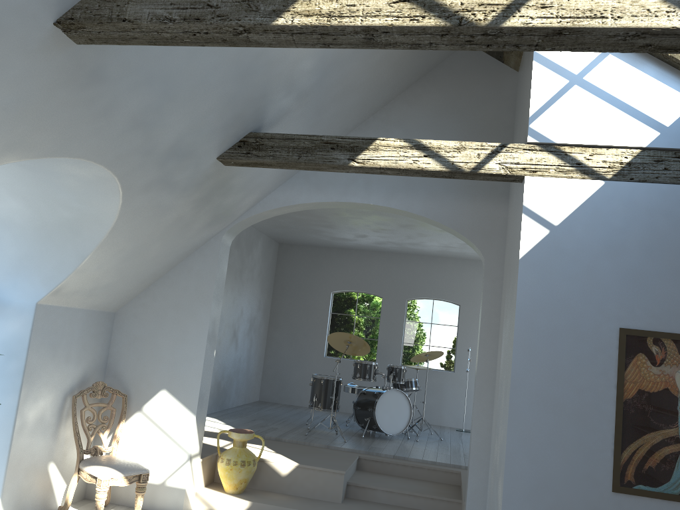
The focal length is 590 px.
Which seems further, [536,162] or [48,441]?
[48,441]

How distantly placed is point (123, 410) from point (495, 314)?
3650 millimetres

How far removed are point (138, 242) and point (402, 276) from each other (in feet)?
20.9

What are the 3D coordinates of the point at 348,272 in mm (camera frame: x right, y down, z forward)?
(166, 325, 10877)

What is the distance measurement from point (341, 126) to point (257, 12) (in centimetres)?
306

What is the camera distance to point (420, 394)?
406 inches

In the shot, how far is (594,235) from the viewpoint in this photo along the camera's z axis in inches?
159

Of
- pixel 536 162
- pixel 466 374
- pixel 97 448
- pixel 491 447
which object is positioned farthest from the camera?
pixel 466 374

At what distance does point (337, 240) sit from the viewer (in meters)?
10.1

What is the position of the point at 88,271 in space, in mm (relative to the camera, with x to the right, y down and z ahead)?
(-2097, 136, 4913)

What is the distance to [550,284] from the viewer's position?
4.03m

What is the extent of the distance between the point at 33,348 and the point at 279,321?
6301mm

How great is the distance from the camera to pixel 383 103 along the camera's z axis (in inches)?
225

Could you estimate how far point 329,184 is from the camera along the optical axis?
18.9ft

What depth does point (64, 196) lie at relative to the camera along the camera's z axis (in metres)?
4.42

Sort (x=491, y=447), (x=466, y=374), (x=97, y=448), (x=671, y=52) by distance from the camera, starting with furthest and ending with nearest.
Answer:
(x=466, y=374) > (x=97, y=448) > (x=491, y=447) > (x=671, y=52)

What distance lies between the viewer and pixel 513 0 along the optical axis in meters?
2.35

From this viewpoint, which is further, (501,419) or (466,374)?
(466,374)

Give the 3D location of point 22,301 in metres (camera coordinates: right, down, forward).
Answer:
(-2.62, 0.38, 4.86)

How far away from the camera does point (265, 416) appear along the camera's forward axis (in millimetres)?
8985

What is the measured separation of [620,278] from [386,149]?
186 centimetres

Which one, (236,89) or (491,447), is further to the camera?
(491,447)

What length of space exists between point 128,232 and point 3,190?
949 mm
